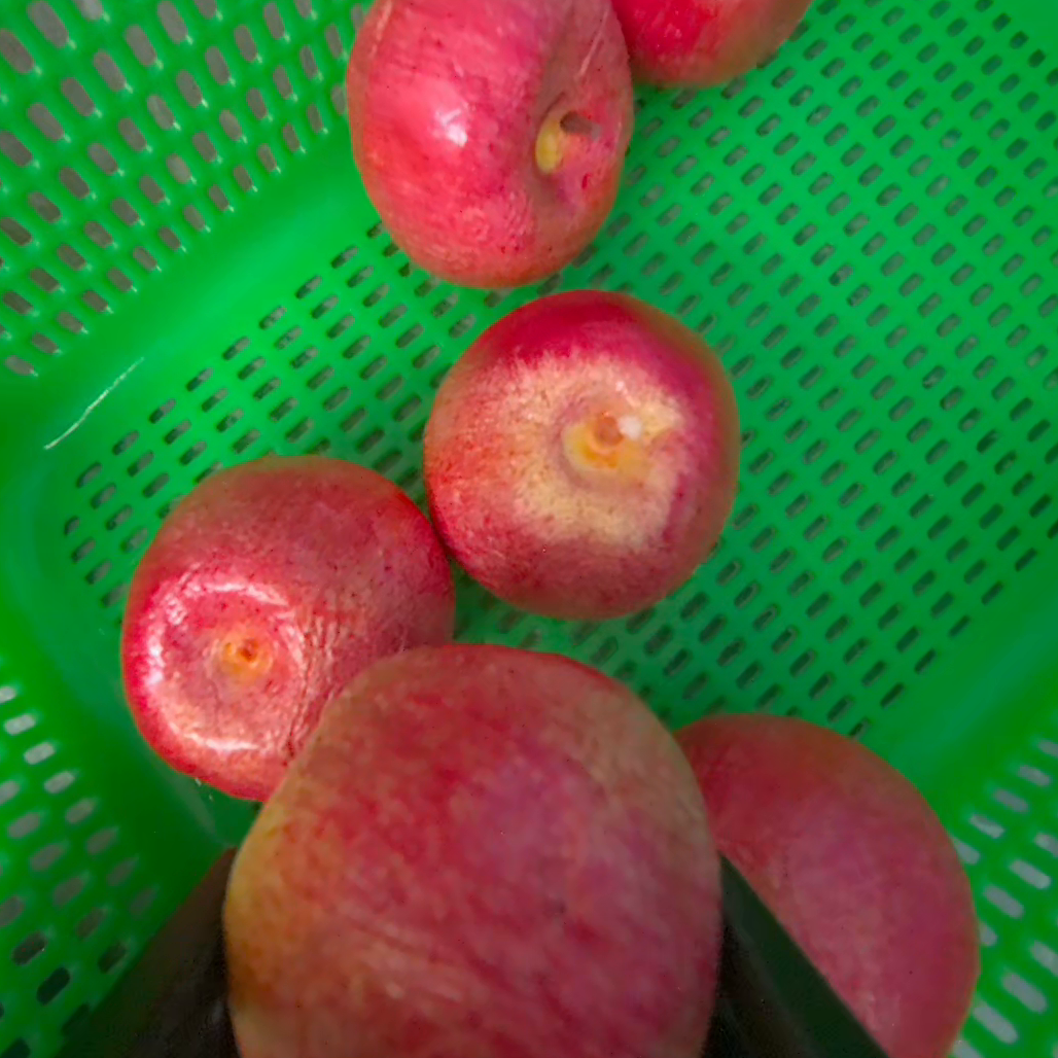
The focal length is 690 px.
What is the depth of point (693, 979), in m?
0.067
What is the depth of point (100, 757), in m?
0.156
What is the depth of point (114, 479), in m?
0.173
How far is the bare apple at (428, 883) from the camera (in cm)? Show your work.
Physical size ~ 5.1 cm
Opposite edges: (228, 883), (719, 883)
Size in the image = 719 - 228 = 491 px
Distance = focal length * physical size / size in the image = 690 * 5.1 / 491 = 7.2 cm
